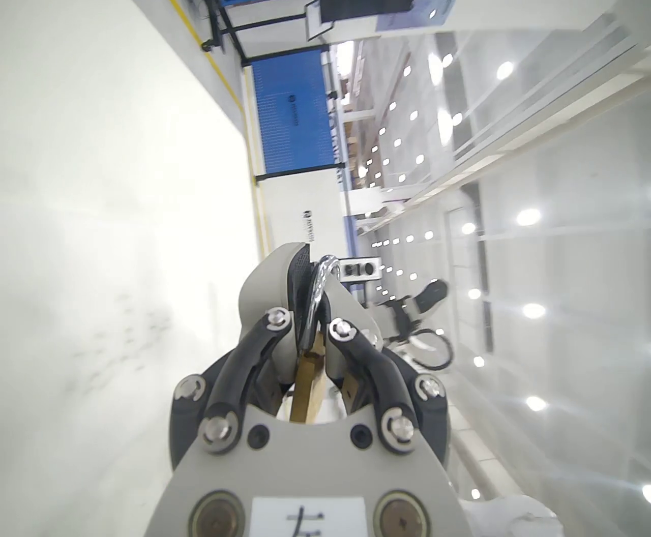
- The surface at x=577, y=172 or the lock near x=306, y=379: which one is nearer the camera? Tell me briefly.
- The lock near x=306, y=379 is the nearer one.
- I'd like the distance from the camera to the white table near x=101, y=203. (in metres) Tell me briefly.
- Depth: 0.20 m.
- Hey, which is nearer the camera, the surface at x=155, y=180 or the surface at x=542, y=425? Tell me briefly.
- Looks like the surface at x=155, y=180.
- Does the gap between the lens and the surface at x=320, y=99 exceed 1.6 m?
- Yes
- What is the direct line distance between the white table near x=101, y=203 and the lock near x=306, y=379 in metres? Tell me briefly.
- 0.23 m
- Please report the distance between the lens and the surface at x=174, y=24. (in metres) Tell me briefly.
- Approximately 1.46 m.
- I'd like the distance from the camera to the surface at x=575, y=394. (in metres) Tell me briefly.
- About 3.37 m from the camera.
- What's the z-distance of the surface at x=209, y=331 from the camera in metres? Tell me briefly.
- About 0.36 m.
